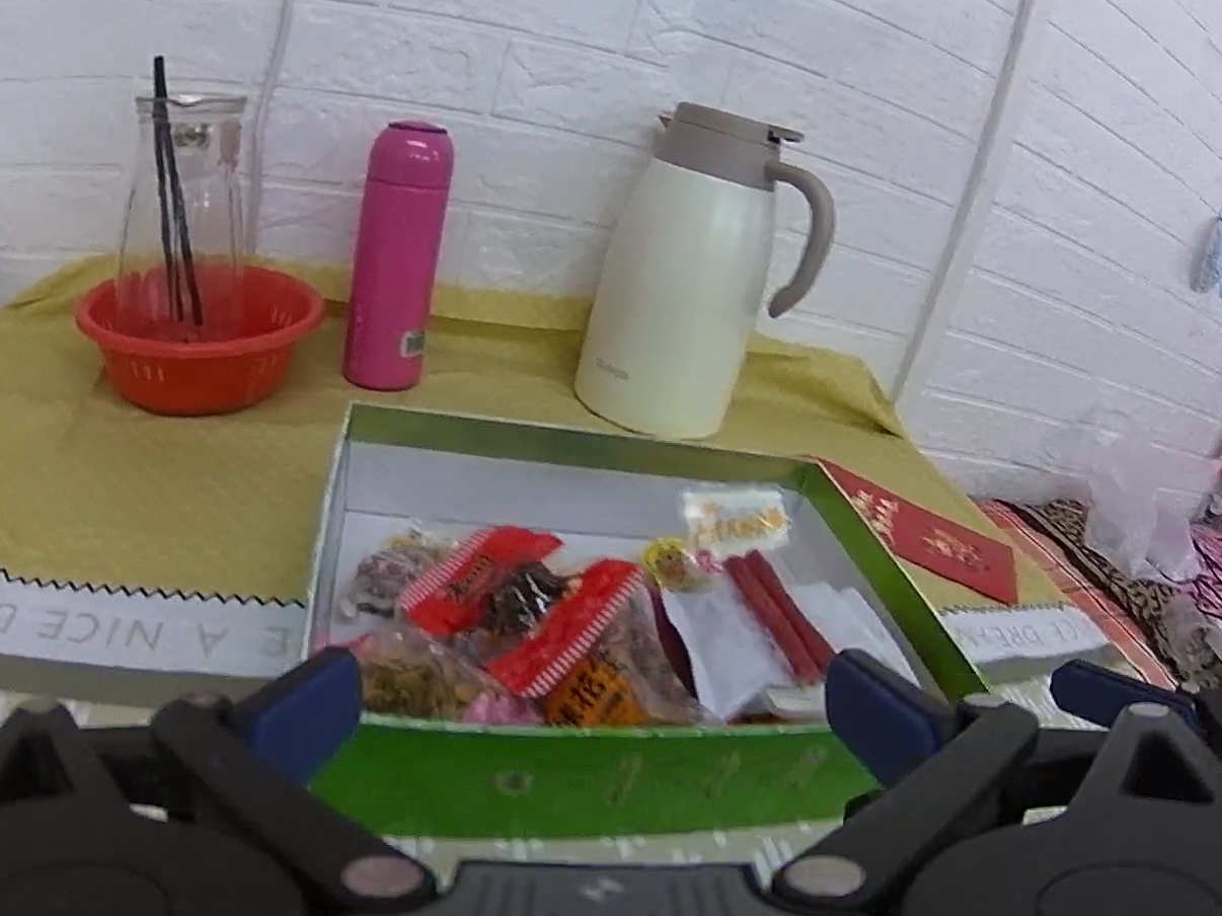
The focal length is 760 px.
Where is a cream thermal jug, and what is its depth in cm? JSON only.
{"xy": [687, 258], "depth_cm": 53.7}
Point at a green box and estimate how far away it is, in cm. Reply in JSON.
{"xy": [457, 473], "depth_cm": 40.4}
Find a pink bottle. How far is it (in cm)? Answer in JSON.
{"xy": [411, 158], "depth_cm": 47.3}
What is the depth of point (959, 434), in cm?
84.8
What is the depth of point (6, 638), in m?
0.250
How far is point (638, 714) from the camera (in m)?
0.252
